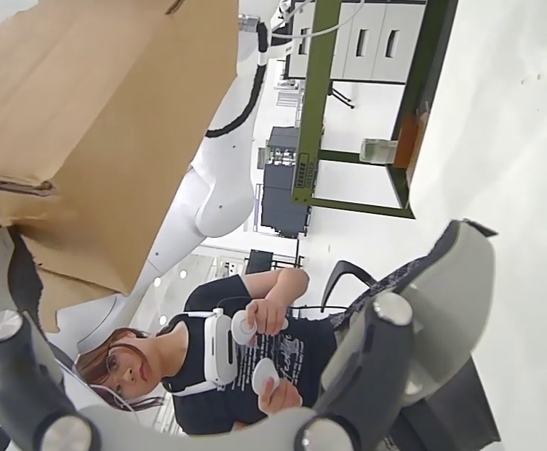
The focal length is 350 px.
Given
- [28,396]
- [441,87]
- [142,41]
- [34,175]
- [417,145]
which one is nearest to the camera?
[28,396]

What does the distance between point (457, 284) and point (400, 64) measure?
1773 millimetres

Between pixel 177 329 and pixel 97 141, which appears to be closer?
pixel 97 141

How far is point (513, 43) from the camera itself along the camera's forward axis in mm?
323

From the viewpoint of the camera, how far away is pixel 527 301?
297 mm

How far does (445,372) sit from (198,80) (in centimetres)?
14.5

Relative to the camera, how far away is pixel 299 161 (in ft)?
3.154

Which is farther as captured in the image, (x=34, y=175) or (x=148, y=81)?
(x=148, y=81)

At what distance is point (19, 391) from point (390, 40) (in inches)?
70.90

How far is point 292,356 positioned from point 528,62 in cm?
70.4

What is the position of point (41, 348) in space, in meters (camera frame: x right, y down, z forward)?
(-0.052, 0.028, 0.071)

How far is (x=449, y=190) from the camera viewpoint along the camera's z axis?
449 millimetres

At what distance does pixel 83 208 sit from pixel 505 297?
13.79 inches

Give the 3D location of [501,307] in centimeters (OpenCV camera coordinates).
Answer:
(19.7, 7.1, 33.2)

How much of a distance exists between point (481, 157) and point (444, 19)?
75.7 centimetres

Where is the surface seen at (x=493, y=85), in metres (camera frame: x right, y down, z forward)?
(0.215, -0.137, 0.357)

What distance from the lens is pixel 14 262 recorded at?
91 millimetres

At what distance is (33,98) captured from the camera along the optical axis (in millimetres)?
97

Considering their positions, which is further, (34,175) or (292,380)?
(292,380)

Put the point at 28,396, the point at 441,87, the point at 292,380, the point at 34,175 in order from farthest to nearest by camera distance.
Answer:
the point at 292,380
the point at 441,87
the point at 34,175
the point at 28,396

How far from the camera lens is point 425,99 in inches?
39.22

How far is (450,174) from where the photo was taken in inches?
17.59

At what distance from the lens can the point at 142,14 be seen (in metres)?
0.120
